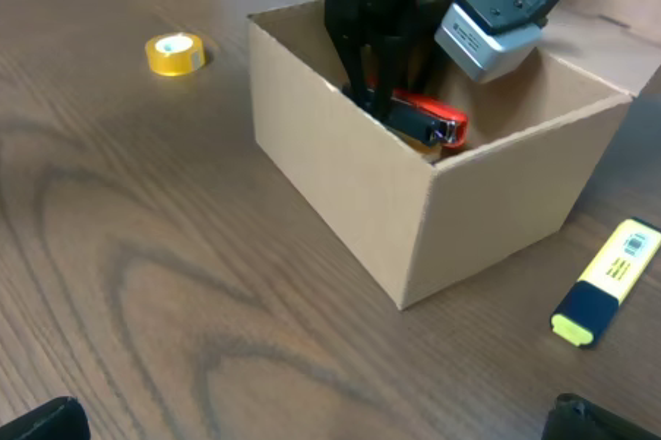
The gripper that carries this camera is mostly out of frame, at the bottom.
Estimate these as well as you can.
- What forward distance along the gripper's pointing direction separates the fingertips from the yellow tape roll? Give it in centimeters.
- 42.0cm
- Tell me the sideways offset of the yellow tape roll relative to the end effector. Give it in centimeters.
- 13.3cm to the left
- lateral delta fingertips to the yellow highlighter
Give it in centimeters.
- 14.8cm to the right
- In the direction the gripper is pointing, how far off is the yellow highlighter? Give it in centimeters.
- 14.9cm
- Figure out if the end effector must move up or down in its own image frame to point at the yellow tape roll.
- up
